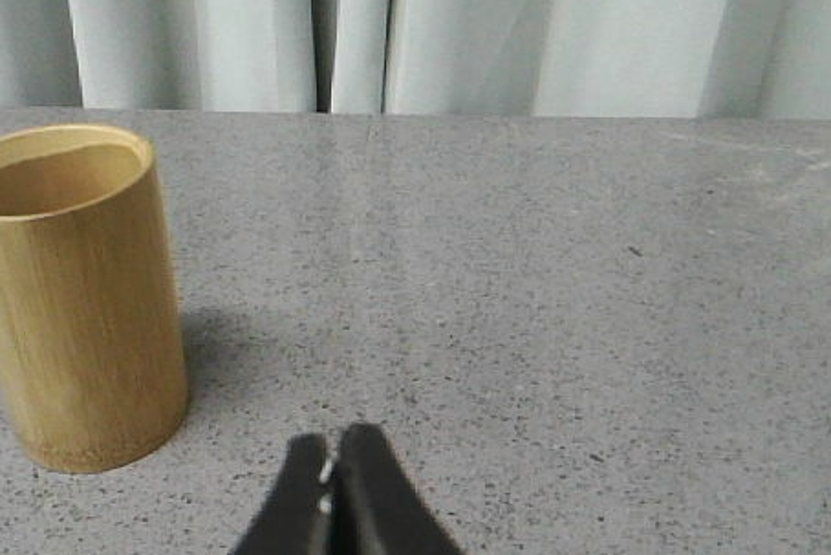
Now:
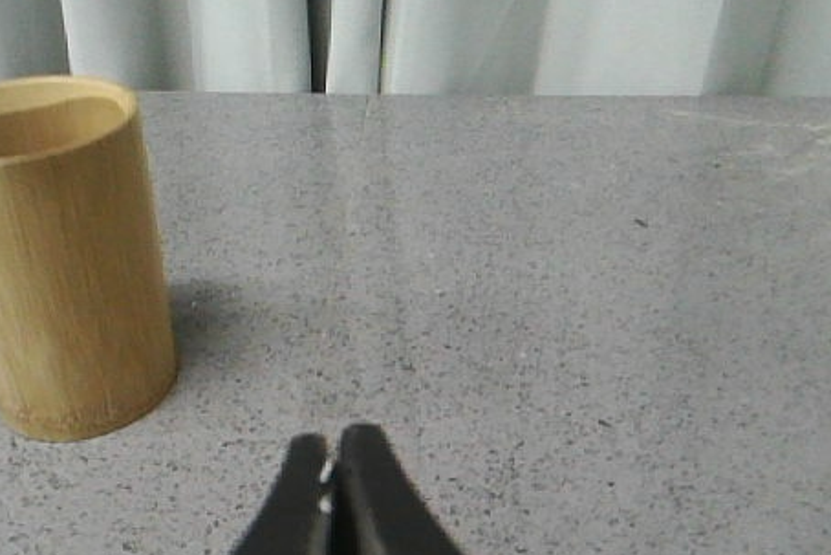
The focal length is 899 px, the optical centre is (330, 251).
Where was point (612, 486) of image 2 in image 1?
[602, 521]
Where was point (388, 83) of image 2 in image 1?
[392, 103]
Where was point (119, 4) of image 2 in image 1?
[129, 24]
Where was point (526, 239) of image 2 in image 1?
[524, 267]
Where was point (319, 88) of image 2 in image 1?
[324, 108]
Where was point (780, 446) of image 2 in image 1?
[762, 481]
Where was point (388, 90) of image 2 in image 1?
[391, 110]
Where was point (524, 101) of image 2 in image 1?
[524, 123]
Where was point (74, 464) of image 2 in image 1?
[93, 496]
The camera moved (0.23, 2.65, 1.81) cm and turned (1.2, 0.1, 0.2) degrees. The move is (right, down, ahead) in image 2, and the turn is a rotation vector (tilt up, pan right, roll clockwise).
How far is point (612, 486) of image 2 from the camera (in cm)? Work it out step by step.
Match in image 1: (602, 521)
Lens distortion: small
Without the rotation = (602, 521) rotated by (-1.2, -0.1, -0.2) degrees = (603, 541)
Parallax in y = 541 - 486 = 55 px
Pixels from centre = 541 - 251 = 290 px
Depth = (focal length · move down - pixels from centre · move ahead) / parallax = (899 · 2.65 - 290 · 1.81) / 55 = (2382.35 - 524.9) / 55 = 1857.45 / 55 = 33.8 cm
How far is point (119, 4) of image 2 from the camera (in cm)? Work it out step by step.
Match in image 1: (129, 24)
Lens distortion: small
Without the rotation = (129, 24) rotated by (-1.2, -0.1, -0.2) degrees = (128, 45)
Parallax in y = 45 - 4 = 41 px
Pixels from centre = 45 - 251 = -206 px
Depth = (focal length · move down - pixels from centre · move ahead) / parallax = (899 · 2.65 - (-206) · 1.81) / 41 = (2382.35 - (-372.86)) / 41 = 2755.21 / 41 = 67.2 cm
